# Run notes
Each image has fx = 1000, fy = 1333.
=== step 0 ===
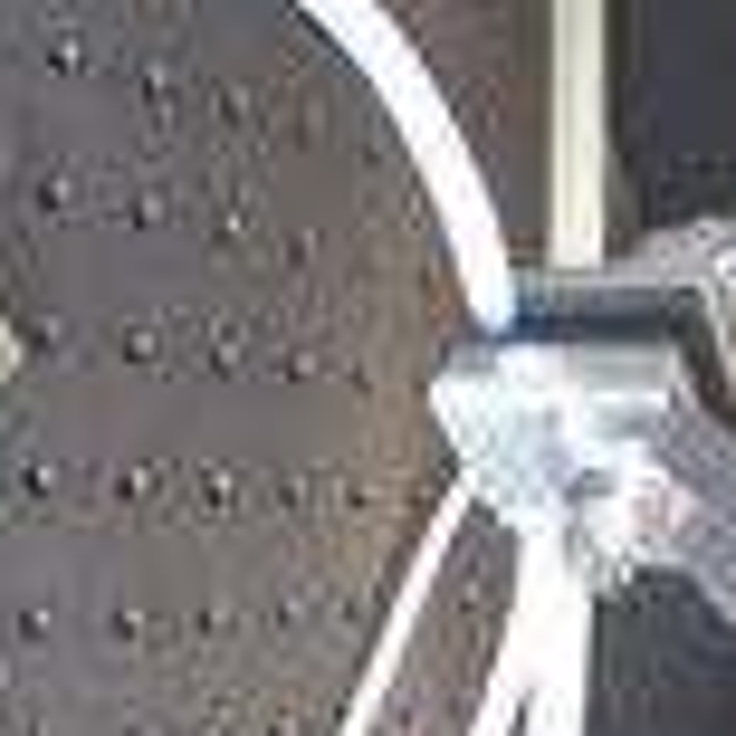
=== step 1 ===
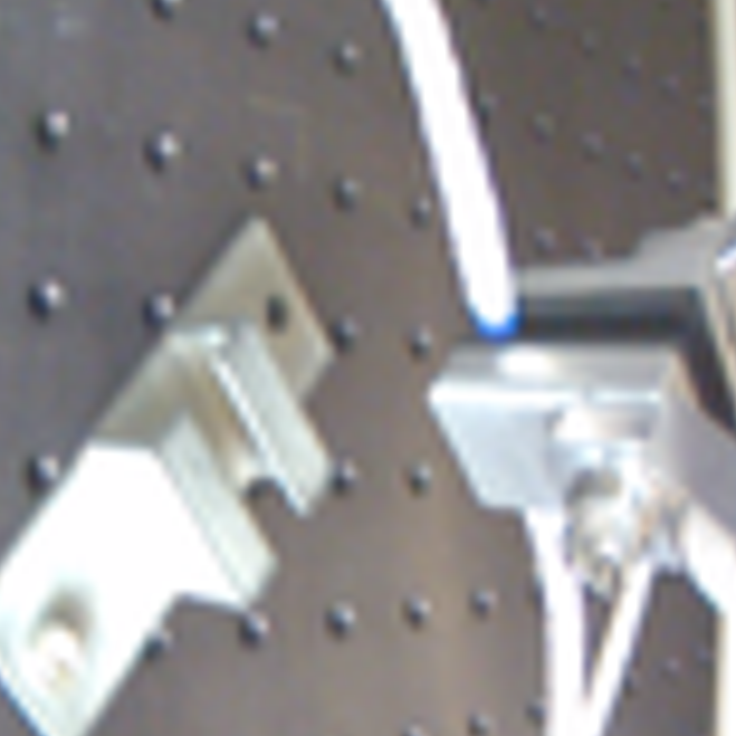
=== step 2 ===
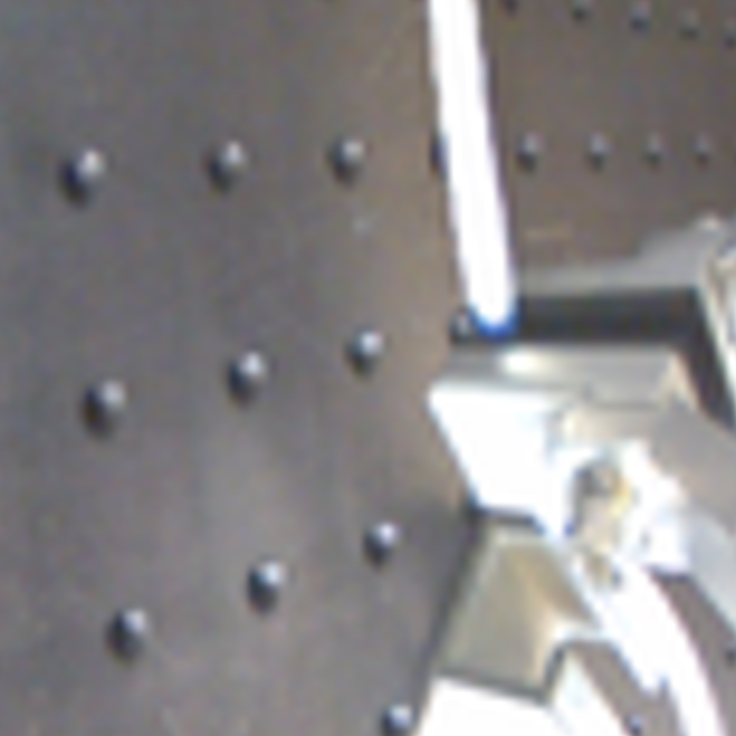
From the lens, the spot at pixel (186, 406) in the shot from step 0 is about 25 cm away.
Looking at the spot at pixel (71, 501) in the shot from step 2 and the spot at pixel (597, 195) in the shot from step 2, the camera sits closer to the spot at pixel (71, 501) in the shot from step 2.
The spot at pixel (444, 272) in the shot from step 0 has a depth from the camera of 31 cm.
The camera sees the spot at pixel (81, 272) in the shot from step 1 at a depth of 18 cm.
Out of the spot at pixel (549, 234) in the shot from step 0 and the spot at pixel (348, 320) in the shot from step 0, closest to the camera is the spot at pixel (348, 320) in the shot from step 0.
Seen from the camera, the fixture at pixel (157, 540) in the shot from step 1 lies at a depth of 19 cm.
